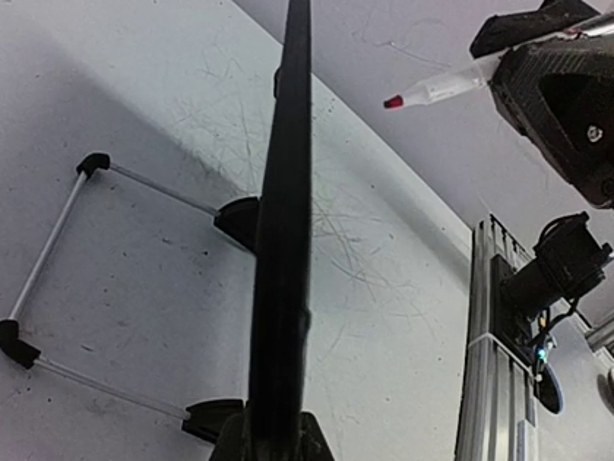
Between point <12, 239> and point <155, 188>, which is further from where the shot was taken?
point <155, 188>
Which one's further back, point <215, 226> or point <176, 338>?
point <215, 226>
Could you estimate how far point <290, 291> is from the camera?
~0.069 m
